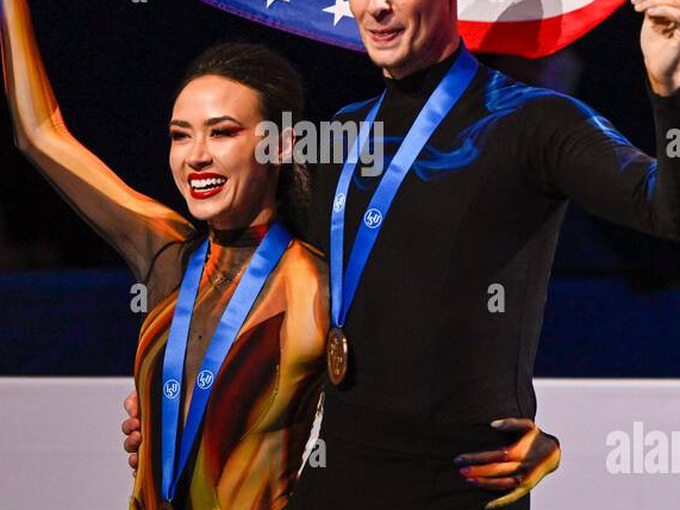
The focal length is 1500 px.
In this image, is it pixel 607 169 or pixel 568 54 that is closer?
pixel 607 169

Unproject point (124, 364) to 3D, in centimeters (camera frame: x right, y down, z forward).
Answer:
(-58, 29, 403)

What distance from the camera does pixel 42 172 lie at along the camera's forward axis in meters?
3.91

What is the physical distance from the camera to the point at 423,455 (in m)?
3.49

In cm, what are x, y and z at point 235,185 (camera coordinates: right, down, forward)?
(-26, -17, 374)

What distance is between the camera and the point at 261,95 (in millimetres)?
3773

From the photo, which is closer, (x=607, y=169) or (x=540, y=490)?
(x=607, y=169)

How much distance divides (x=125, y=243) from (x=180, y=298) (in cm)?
22

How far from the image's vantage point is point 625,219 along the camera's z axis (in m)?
3.29

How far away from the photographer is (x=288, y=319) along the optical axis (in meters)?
3.71

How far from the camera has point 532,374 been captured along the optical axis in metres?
3.94

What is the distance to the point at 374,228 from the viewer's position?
3589mm

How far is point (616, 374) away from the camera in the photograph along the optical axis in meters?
4.06

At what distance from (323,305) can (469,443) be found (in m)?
0.50

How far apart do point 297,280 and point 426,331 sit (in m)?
0.38

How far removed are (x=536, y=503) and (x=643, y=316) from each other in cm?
59

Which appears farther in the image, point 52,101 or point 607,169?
point 52,101

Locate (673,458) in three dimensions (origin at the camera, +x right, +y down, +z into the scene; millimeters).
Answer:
(873, 531, 3978)

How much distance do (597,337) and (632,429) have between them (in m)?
0.27

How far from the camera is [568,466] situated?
155 inches

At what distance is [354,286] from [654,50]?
2.97 feet
